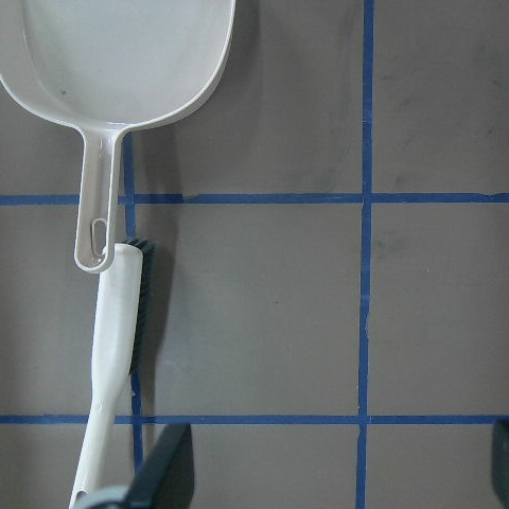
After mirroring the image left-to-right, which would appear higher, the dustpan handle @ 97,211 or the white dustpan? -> the white dustpan
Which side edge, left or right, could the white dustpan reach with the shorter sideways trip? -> left
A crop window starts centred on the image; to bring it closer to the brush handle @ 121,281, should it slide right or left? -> left
